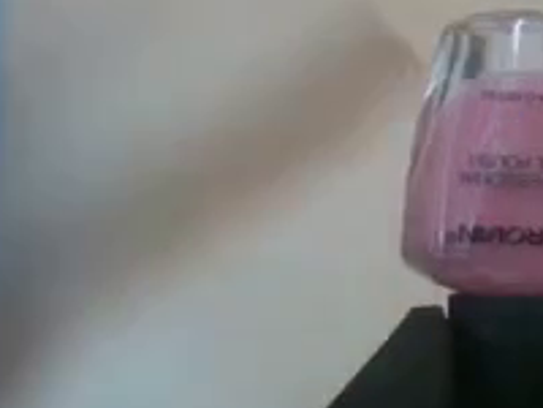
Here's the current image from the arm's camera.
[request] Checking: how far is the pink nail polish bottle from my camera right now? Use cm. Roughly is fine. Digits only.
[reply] 9
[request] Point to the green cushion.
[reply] green cushion not visible
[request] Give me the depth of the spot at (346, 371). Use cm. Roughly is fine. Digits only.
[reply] 23
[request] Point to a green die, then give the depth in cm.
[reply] not visible
